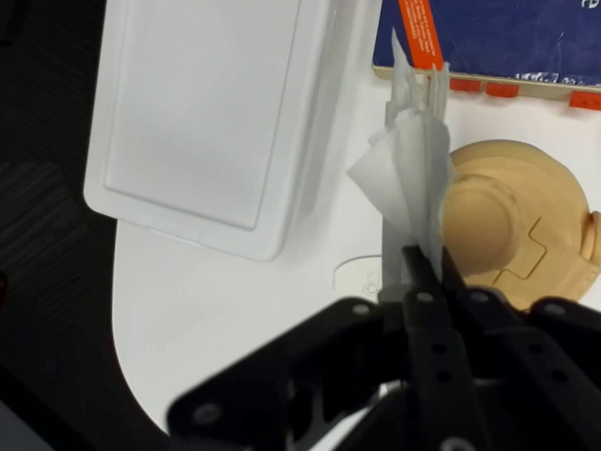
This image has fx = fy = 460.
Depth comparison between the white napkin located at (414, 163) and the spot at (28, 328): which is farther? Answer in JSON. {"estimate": "spot at (28, 328)"}
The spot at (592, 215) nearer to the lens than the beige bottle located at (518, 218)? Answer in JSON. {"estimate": false}
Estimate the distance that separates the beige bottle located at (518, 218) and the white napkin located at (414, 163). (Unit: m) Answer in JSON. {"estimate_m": 0.046}
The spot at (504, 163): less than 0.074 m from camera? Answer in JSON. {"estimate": false}
